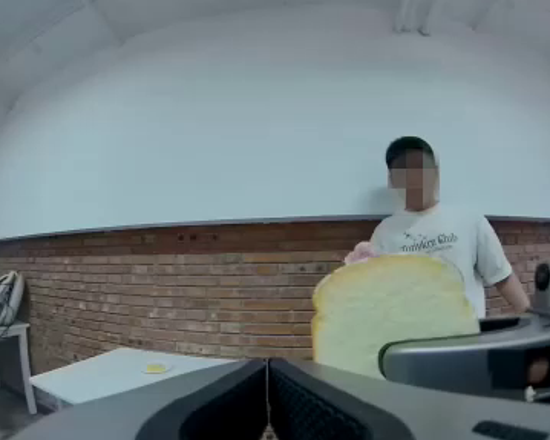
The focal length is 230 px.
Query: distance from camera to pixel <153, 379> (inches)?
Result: 28.0 in.
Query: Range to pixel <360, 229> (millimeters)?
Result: 1122 mm.
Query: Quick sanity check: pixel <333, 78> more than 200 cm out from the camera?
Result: No.
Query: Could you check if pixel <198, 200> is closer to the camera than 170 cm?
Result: Yes.
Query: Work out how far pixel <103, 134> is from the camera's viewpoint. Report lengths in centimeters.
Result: 125.7 cm.
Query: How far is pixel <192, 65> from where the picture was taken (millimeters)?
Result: 1299 mm.
